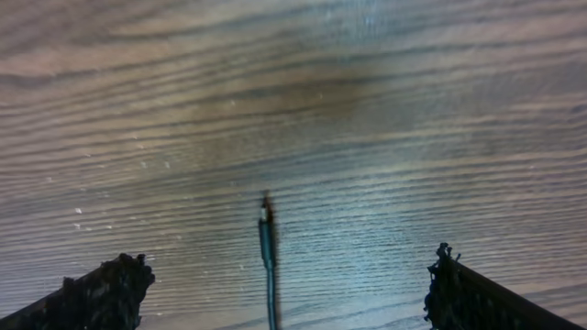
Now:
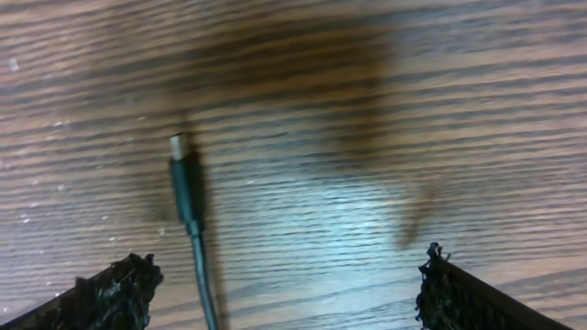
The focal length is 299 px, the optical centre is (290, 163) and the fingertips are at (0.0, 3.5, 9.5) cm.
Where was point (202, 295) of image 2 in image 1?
[269, 308]
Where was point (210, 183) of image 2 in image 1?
[278, 235]
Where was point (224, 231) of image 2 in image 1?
[284, 267]
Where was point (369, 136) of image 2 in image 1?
[381, 205]
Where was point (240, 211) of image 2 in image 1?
[296, 252]
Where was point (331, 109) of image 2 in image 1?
[358, 190]
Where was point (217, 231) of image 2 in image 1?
[280, 267]
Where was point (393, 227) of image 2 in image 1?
[398, 263]
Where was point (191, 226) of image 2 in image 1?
[268, 263]
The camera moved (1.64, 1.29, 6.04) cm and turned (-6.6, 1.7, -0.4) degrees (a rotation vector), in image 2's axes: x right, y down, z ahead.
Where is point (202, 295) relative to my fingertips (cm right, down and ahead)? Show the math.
In image 1: (269, 308)
Lens distortion: small
With the camera's turn undone = (269, 308) rotated by (6.6, -1.7, 0.4) degrees = (260, 268)
Disparity in x = 260 - 202 = 58 px
Pixels from centre = 260 - 290 = -30 px
Depth = (focal length * move right - pixels from centre * move ahead) / disparity = (299 * 1.64 - (-30) * 6.04) / 58 = (490.36 - (-181.2)) / 58 = 671.56 / 58 = 11.6 cm
Right of the camera = (x - centre x) * depth / focal length = (202 - 290) * 11.6 / 299 = -3.4 cm
Down from the camera = (y - centre y) * depth / focal length = (295 - 163) * 11.6 / 299 = 5.1 cm
Offset = (right, down, depth) - fingertips = (-3.4, 5.1, 11.6) - (0.0, 3.5, 9.5) = (-3.4, 1.6, 2.1) cm
Between the fingers? no
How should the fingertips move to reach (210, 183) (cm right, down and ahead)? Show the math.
In image 1: (278, 235)
Lens distortion: small
With the camera's turn undone = (278, 235) rotated by (6.6, -1.7, 0.4) degrees = (269, 199)
Disparity in x = 269 - 210 = 59 px
Pixels from centre = 269 - 290 = -21 px
Depth = (focal length * move right - pixels from centre * move ahead) / disparity = (299 * 1.64 - (-21) * 6.04) / 59 = (490.36 - (-126.84)) / 59 = 617.2 / 59 = 10.5 cm
Right of the camera = (x - centre x) * depth / focal length = (210 - 290) * 10.5 / 299 = -2.8 cm
Down from the camera = (y - centre y) * depth / focal length = (183 - 163) * 10.5 / 299 = 0.7 cm
Offset = (right, down, depth) - fingertips = (-2.8, 0.7, 10.5) - (0.0, 3.5, 9.5) = (-2.8, -2.8, 1.0) cm
Between the fingers? no
